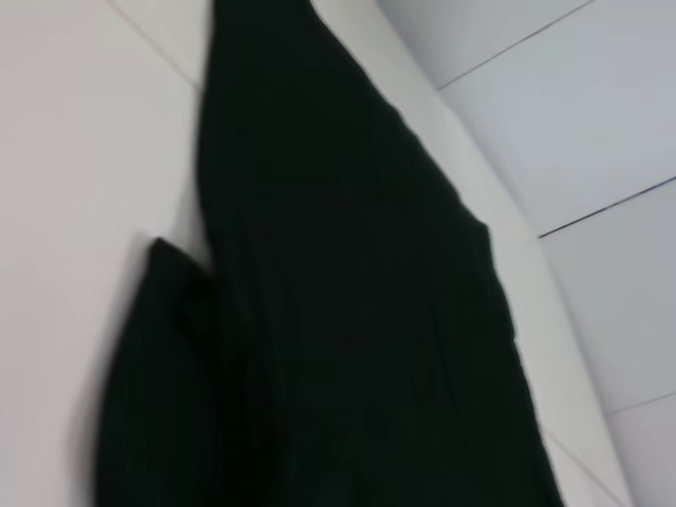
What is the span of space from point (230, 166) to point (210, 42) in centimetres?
10.8

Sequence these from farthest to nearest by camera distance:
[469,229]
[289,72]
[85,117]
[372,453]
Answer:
[469,229], [289,72], [372,453], [85,117]

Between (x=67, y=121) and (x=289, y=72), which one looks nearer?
(x=67, y=121)

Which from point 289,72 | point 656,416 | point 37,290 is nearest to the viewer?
point 37,290

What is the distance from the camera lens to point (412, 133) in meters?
0.75

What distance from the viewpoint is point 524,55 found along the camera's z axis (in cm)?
104.5

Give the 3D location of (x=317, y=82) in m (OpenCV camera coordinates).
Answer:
(-0.012, -0.153, 0.564)

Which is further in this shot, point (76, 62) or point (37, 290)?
point (76, 62)

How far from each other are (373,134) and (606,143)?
683 millimetres

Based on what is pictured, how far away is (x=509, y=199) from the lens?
119.7 cm

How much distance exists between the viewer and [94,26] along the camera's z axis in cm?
32.8

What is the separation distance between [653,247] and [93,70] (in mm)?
1071

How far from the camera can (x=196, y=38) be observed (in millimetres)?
418

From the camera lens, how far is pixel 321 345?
1.221 ft

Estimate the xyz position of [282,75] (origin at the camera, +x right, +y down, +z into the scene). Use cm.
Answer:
(-3.7, -14.2, 50.3)

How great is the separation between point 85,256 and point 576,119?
1032 mm

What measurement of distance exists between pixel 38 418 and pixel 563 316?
3.477ft

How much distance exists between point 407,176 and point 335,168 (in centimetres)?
16.6

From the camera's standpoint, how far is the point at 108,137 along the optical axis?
0.980 ft

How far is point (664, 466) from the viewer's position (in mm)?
969

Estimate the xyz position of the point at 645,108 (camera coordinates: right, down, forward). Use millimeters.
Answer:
(530, -251, 1093)

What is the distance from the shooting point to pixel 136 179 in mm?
304
